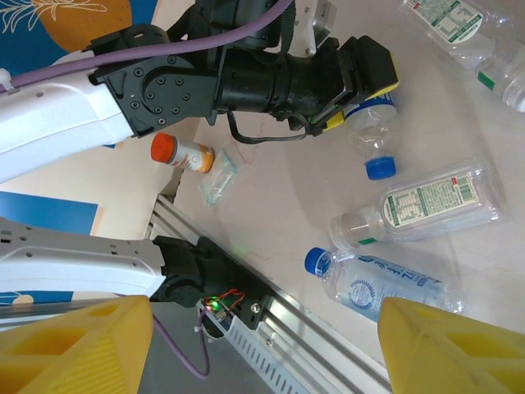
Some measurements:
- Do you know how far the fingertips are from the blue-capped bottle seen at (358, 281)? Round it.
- Around 25 cm, I'd say.
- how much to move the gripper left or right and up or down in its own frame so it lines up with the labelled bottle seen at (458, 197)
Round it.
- To center the labelled bottle seen at (458, 197) on the tool axis, the gripper moves 16 cm to the right and 5 cm down.
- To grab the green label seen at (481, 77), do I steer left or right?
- Looks like right.
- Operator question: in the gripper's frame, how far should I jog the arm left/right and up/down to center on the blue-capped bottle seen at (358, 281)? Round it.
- Go 9 cm to the right and 14 cm down.
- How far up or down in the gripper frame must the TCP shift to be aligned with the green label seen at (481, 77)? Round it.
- The gripper's vertical error to the green label seen at (481, 77), expressed in its own frame, is 4 cm up.
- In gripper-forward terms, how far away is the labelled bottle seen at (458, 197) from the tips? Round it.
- Looks like 17 cm.
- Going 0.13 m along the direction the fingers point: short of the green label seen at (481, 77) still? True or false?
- true
